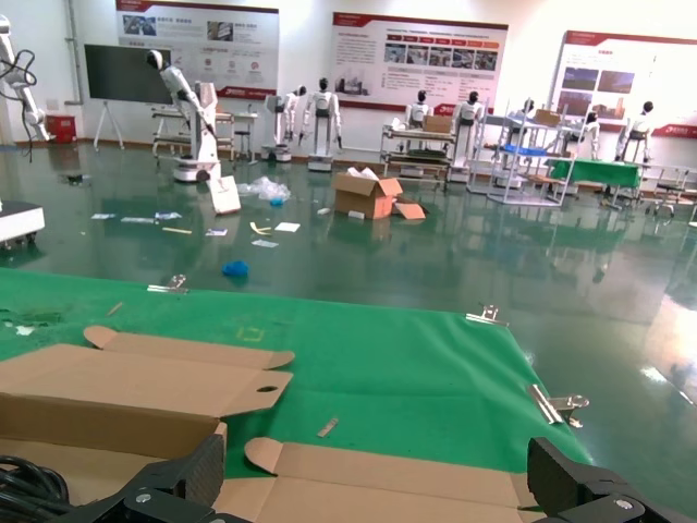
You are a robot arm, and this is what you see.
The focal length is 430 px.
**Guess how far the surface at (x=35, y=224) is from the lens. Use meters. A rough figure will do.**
2.7 m

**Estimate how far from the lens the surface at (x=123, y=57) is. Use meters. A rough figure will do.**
6.5 m

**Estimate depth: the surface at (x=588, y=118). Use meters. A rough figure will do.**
6.1 m

